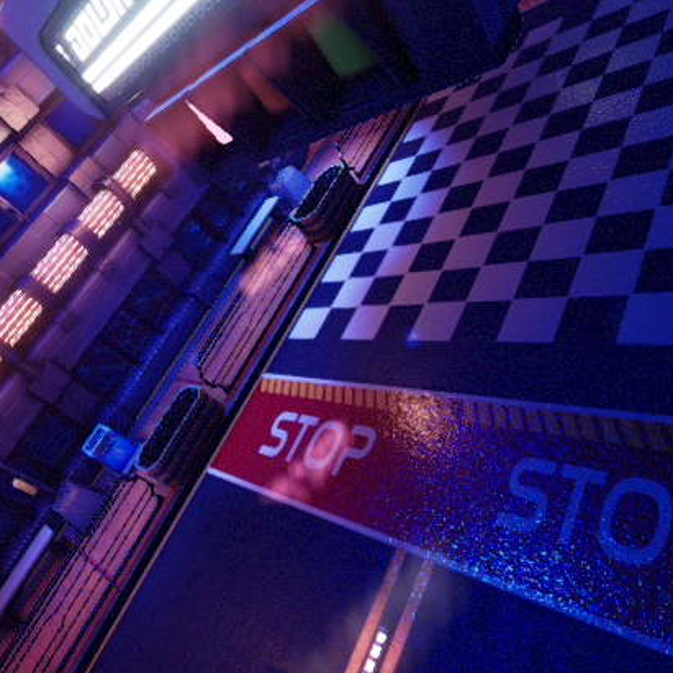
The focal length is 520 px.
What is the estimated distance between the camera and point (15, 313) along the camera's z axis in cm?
1179

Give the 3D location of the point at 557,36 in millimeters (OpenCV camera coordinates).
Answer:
(5724, -7843, 14600)

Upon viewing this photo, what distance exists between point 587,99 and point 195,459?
38.6 ft

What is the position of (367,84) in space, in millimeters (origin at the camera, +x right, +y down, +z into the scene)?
(147, -1278, 2727)

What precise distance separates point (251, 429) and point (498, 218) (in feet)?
22.7

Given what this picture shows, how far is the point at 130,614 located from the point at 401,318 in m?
8.15

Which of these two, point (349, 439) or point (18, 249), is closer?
point (349, 439)

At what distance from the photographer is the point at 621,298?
8.35 meters

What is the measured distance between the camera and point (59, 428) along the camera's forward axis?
45.6 feet

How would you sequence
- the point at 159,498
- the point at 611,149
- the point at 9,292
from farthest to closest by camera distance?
the point at 9,292
the point at 159,498
the point at 611,149

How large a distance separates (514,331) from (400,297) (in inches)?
117

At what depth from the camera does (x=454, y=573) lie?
707 centimetres

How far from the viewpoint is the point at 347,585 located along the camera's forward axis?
781cm

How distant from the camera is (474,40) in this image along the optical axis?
2.27 m

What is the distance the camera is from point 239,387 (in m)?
12.6

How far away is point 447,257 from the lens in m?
11.4

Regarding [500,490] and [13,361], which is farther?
[13,361]

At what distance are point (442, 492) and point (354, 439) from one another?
7.01 ft

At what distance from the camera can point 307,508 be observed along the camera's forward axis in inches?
363

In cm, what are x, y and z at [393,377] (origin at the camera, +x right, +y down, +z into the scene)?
(105, 79, 1005)

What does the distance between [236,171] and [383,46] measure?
1.60 meters

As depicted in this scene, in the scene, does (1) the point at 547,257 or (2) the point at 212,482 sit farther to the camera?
(2) the point at 212,482

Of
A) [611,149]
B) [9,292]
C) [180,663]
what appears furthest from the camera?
[9,292]
